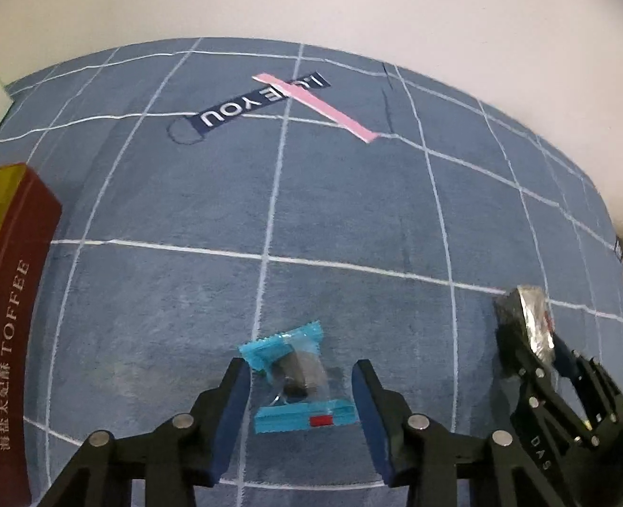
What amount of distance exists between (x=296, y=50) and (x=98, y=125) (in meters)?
0.225

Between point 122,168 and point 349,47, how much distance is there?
0.292m

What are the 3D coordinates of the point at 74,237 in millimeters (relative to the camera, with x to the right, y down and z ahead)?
(-158, -16, 148)

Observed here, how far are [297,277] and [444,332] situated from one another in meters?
0.099

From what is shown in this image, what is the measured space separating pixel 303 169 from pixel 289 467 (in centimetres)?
18.5

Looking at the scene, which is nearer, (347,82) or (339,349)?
(339,349)

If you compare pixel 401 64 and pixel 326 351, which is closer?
pixel 326 351

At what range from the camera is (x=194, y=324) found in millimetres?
142

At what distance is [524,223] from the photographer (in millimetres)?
230

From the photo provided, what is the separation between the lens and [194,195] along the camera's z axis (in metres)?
0.176

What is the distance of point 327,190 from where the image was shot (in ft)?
0.635

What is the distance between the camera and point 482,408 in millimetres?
148

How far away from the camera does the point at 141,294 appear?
0.143m

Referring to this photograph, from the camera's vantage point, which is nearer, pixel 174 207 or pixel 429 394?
pixel 429 394

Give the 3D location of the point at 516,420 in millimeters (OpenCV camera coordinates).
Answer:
(114, 85, 109)

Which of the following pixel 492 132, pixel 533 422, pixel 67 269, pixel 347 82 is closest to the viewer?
pixel 533 422

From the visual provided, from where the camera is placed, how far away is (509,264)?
0.202m

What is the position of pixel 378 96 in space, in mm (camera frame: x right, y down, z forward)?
(68, -161, 260)

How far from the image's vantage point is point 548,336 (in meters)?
0.152

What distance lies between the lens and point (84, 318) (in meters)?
0.129

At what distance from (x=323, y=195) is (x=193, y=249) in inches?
3.55

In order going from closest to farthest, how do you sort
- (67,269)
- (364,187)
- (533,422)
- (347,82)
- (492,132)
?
(533,422) → (67,269) → (364,187) → (347,82) → (492,132)

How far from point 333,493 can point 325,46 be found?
424mm
